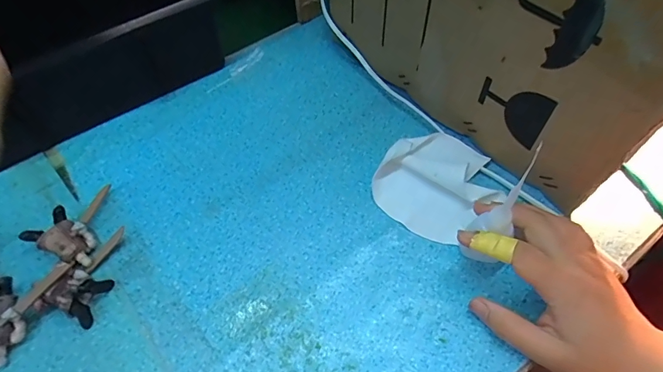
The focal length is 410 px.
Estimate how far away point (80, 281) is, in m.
0.32
